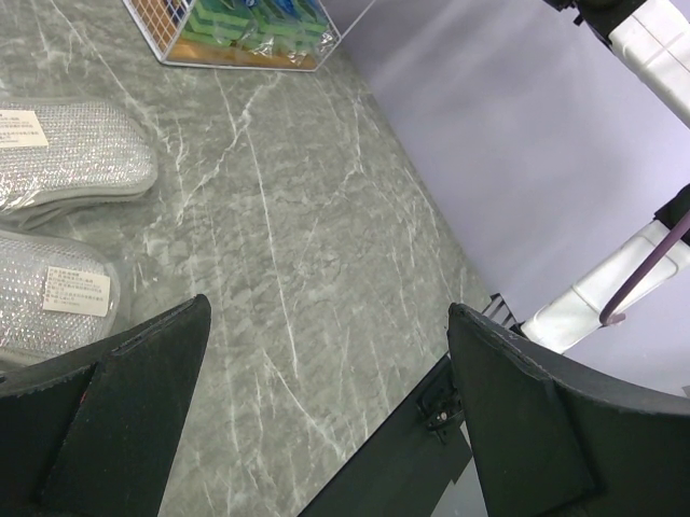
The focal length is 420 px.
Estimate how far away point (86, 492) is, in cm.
8.5
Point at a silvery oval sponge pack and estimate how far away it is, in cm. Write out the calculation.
Position in the image: (94, 156)
Edges: (78, 100), (78, 207)
Size in pixels = 207 - 100 = 107 px
True size ≈ 9.0 cm
Depth = focal length · true size / size in pixels = 420 · 9.0 / 107 = 35.3 cm
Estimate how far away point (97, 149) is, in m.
0.343
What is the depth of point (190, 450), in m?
0.349
